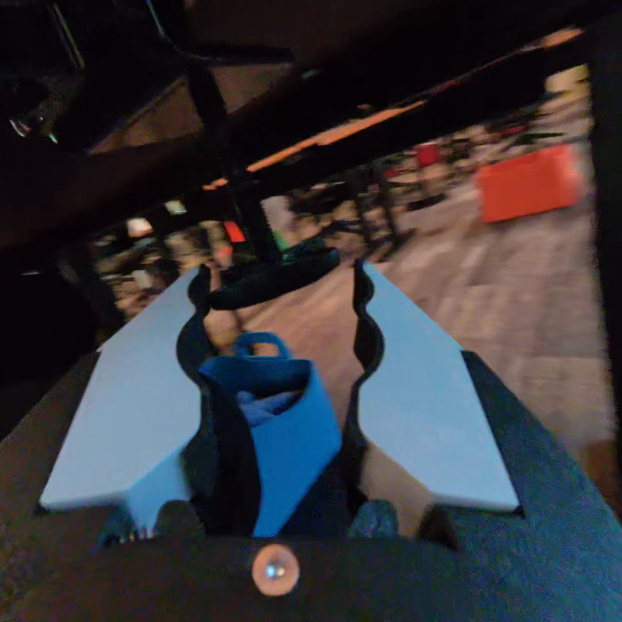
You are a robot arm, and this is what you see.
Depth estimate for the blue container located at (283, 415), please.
Estimated at 27.9 in.
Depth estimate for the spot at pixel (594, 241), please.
Estimated at 14.2 in.
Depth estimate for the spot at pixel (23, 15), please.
Estimated at 2.8 in.
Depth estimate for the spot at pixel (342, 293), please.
Estimated at 80.3 in.
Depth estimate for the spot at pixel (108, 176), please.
Estimated at 16.2 in.
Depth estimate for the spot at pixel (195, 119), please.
Estimated at 5.3 in.
